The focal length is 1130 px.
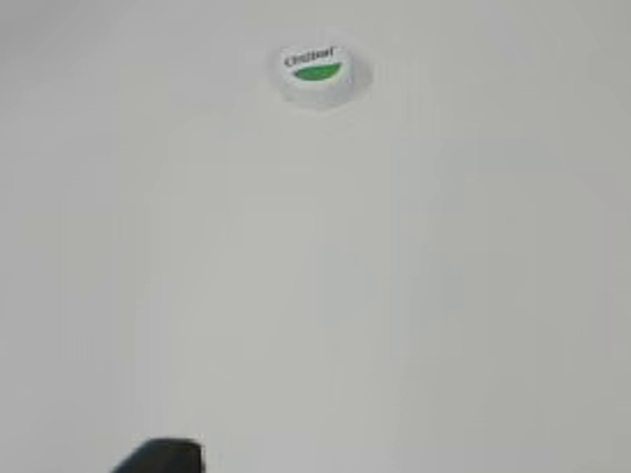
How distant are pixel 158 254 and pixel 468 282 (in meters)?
0.12

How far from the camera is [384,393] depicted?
0.40m

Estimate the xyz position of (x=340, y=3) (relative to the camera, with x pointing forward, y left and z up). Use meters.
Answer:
(0.527, -0.012, 0.107)

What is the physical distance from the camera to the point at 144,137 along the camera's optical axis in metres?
0.48

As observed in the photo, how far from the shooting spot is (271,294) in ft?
1.40

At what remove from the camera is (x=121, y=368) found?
0.41 meters

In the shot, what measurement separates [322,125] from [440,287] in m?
0.10

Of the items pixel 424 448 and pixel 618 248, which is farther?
pixel 618 248

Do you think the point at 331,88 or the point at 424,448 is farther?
the point at 331,88

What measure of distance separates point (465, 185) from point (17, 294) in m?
0.17

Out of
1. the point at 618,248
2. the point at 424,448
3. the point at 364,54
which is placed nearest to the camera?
the point at 424,448

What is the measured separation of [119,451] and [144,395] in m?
0.02

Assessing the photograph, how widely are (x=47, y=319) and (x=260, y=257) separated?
79 mm

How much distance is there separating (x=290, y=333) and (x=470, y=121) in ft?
0.43

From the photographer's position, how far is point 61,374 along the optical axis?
0.41 m

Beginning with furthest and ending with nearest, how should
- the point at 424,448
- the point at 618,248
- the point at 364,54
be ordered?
1. the point at 364,54
2. the point at 618,248
3. the point at 424,448

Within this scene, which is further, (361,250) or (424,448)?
(361,250)

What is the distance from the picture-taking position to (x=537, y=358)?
405mm

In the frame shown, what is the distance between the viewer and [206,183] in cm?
46.2

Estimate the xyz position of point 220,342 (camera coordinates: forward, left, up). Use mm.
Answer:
(416, 34, -38)

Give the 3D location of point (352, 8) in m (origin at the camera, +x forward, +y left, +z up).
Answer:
(0.525, -0.017, 0.104)

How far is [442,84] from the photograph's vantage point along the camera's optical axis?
19.47 inches

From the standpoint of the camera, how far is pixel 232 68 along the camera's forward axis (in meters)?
0.50
